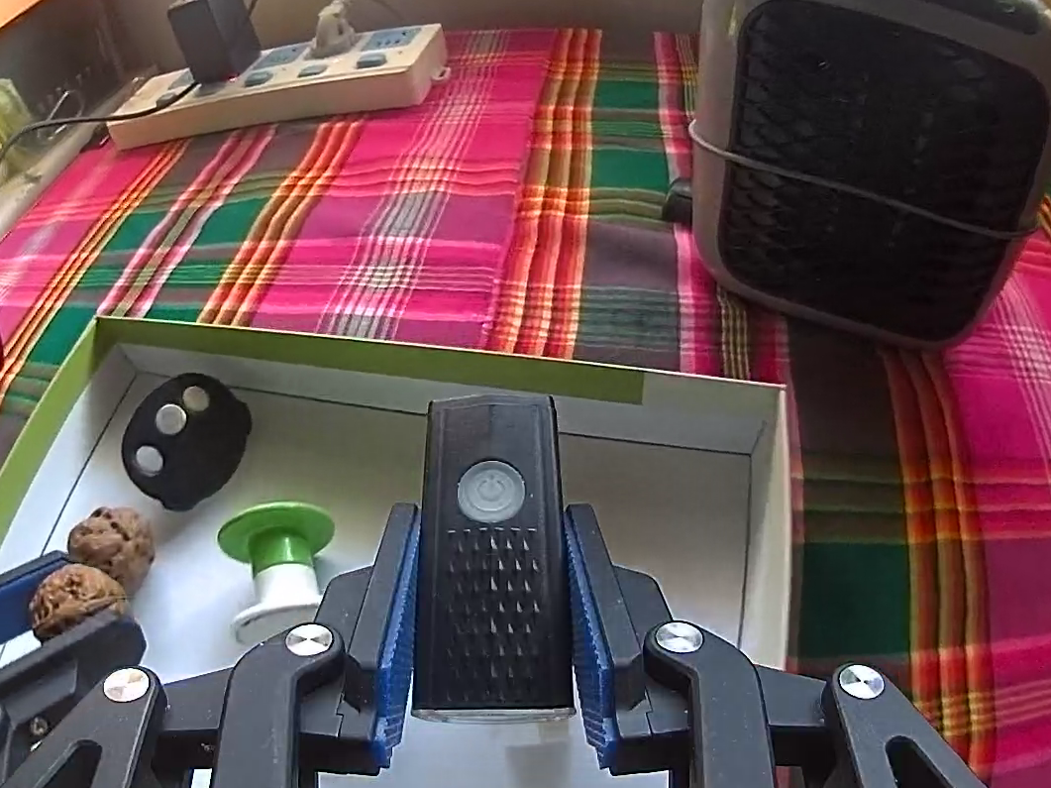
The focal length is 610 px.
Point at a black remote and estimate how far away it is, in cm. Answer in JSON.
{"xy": [491, 561], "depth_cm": 10.5}
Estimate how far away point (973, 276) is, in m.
0.139
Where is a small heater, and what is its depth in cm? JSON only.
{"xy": [883, 91], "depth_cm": 12.2}
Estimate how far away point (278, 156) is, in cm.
32.1
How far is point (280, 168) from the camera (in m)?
0.311
